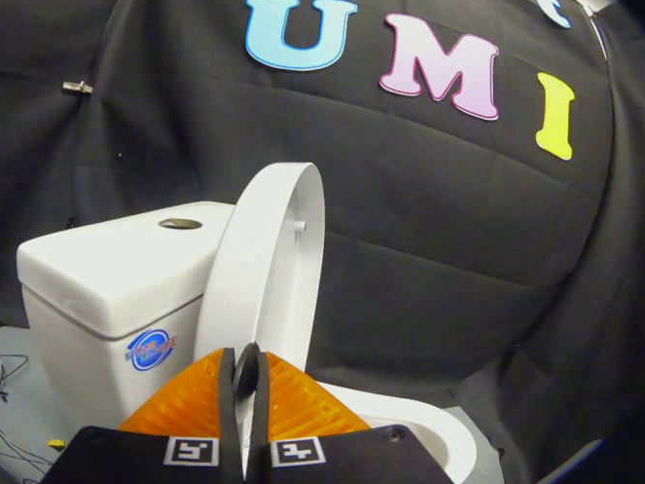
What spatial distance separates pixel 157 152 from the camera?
729 millimetres

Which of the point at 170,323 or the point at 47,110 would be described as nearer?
the point at 170,323

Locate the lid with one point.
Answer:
(264, 263)

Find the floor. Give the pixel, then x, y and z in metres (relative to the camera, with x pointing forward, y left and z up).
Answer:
(25, 409), at (0.373, 0.614, -0.460)

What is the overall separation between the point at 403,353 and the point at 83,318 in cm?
88.9

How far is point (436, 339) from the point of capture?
85.1 centimetres

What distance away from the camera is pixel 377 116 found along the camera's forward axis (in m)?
0.69

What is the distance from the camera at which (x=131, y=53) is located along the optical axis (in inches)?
25.15

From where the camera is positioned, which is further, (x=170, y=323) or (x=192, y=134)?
(x=192, y=134)

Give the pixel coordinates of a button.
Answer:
(180, 224)

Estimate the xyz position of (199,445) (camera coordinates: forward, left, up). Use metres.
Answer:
(0.065, 0.028, -0.064)

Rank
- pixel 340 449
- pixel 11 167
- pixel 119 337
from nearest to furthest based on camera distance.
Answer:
pixel 340 449
pixel 119 337
pixel 11 167

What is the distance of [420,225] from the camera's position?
0.76 m

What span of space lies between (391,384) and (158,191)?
961mm

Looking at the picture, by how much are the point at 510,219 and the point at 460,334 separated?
1.273 feet

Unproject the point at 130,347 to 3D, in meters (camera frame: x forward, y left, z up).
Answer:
(0.150, 0.106, -0.072)

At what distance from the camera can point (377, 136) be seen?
70.6cm

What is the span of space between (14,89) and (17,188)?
31.8 cm

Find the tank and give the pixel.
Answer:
[113,292]

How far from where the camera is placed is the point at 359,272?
0.80 metres

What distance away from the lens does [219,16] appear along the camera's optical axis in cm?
63.4
